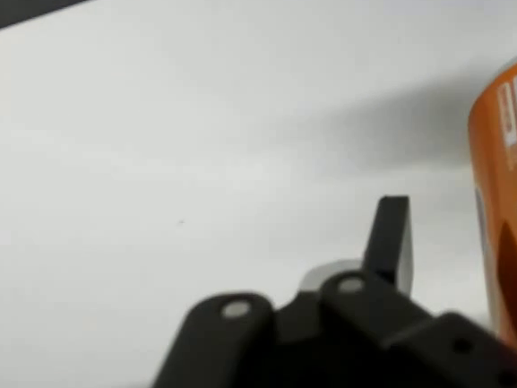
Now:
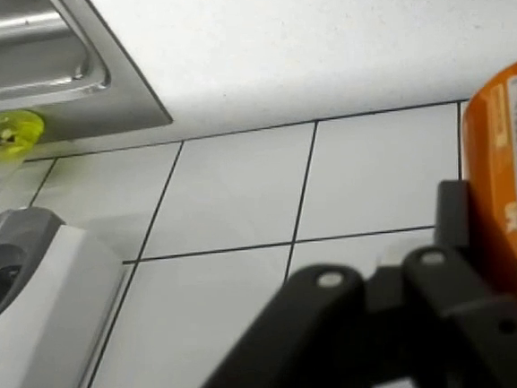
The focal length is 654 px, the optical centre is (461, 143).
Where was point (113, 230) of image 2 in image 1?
hidden
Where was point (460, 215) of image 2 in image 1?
on the gripper
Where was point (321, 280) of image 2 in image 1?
on the gripper
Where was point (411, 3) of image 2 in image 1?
out of view
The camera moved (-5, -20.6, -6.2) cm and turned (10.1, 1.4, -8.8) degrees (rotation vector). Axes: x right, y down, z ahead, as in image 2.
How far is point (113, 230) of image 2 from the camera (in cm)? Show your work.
Same point in image 1: hidden, so can't triangulate
Depth ~ 84.7 cm
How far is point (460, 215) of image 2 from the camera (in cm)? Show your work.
Same point in image 1: it moves with the camera, so can't triangulate
Depth ~ 14.7 cm
